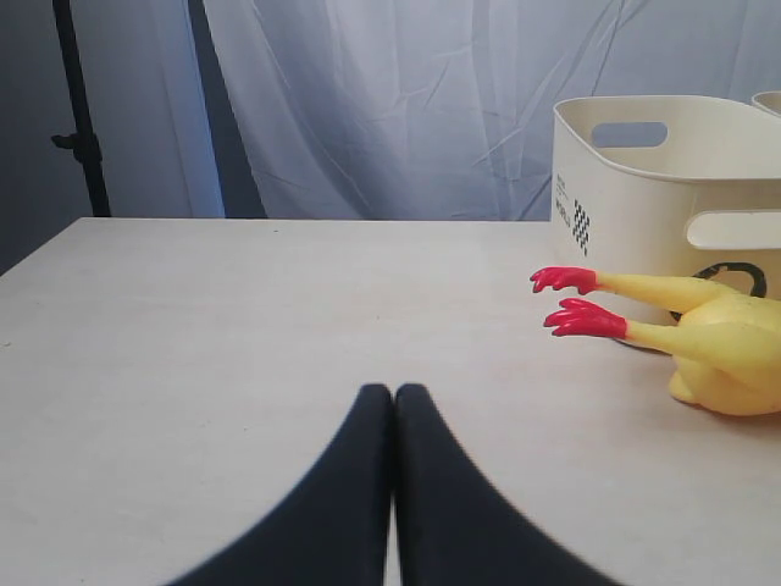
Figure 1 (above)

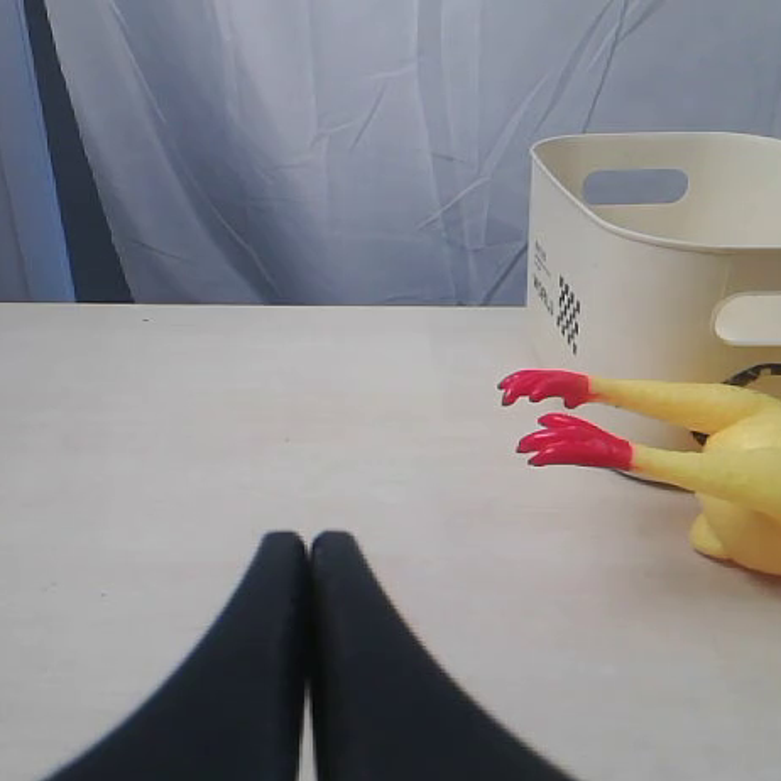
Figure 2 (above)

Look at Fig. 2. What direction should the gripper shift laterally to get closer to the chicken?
Right.

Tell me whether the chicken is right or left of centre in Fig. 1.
Right.

